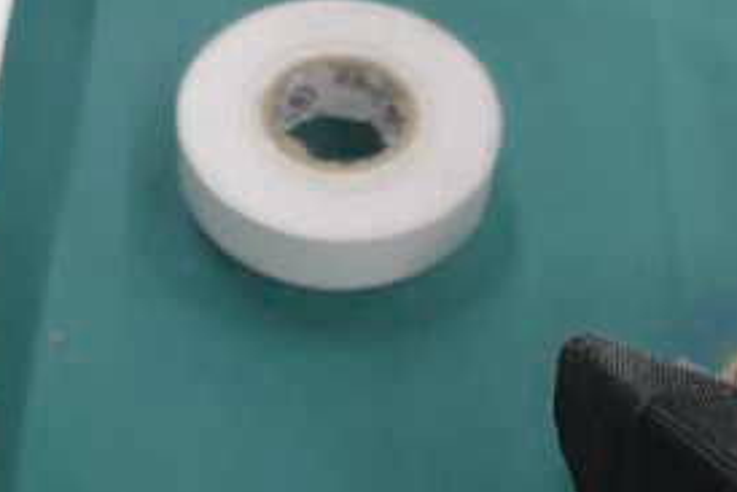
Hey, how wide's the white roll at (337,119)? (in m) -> Roughly 0.073 m.
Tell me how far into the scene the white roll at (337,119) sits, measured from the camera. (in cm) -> Roughly 41.9 cm.
